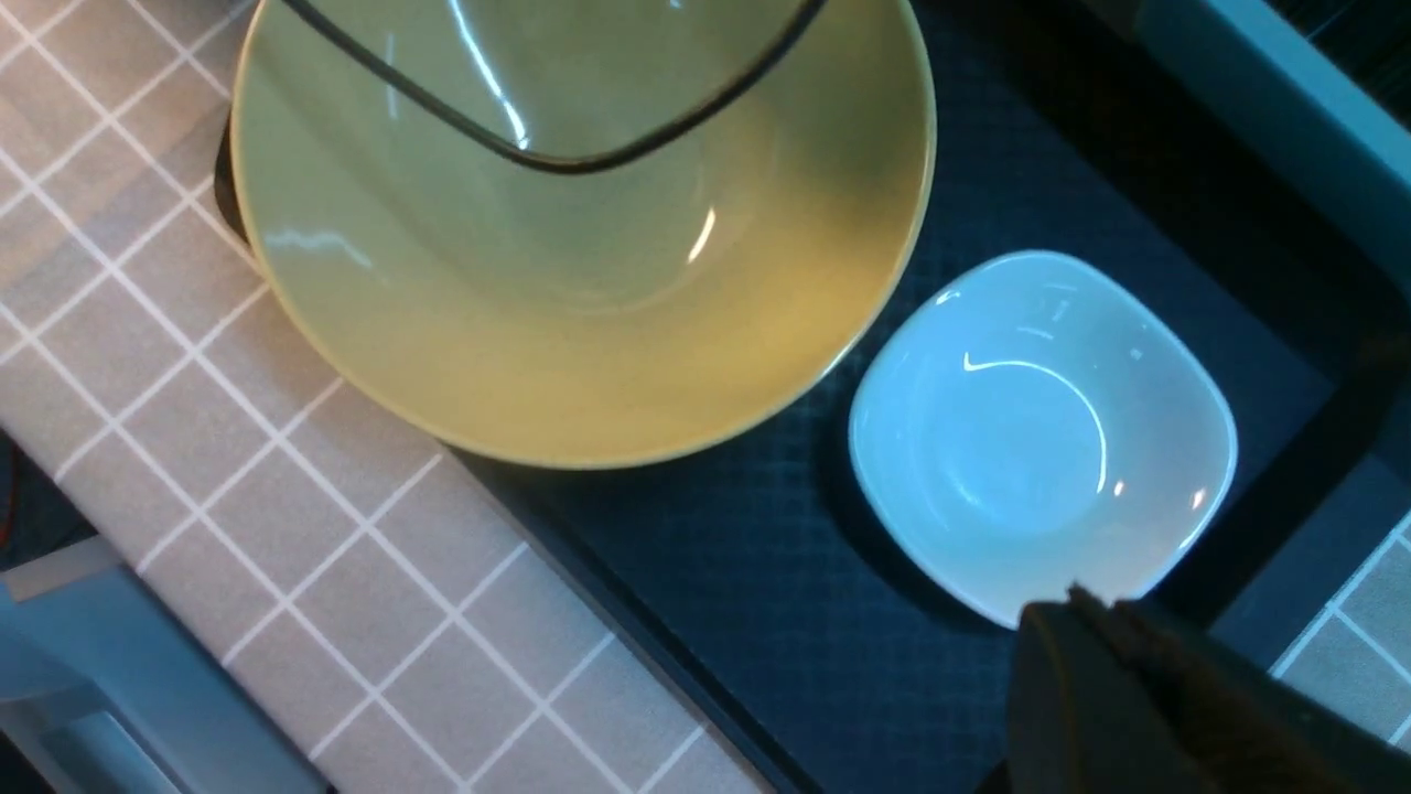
**For the quickest grab of the bowl seen at x=1041, y=422, should the gripper parked at the left or right edge of the picture be used?
A) right
B) left**
A

**Suppose a robot must pull the bowl seen at x=1041, y=422, not push it, so it lines up with the image centre. Which side of the bowl seen at x=1041, y=422 should the gripper hold, right or left?
A) left
B) right**
A

